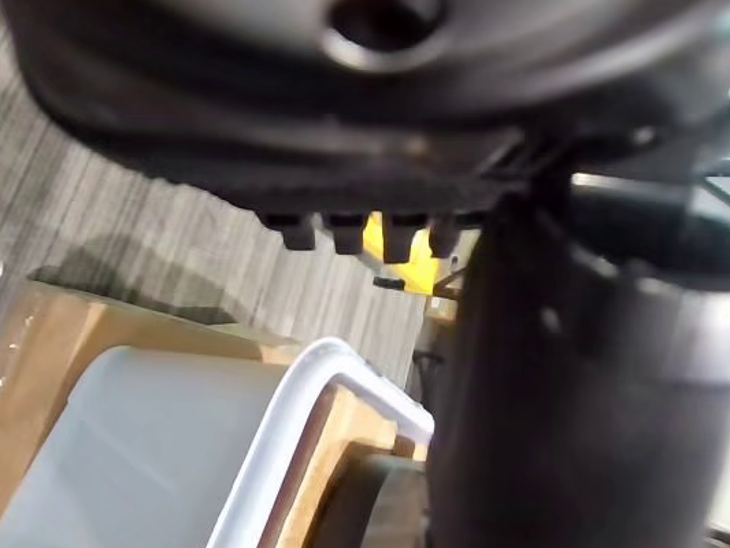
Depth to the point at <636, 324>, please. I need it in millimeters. 43 mm
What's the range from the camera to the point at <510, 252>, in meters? 0.054 m
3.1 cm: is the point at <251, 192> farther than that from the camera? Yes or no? yes
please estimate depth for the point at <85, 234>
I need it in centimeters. 62.8 cm
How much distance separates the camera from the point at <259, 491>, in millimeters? 276 mm
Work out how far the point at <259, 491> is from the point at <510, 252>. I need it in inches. 11.2 in
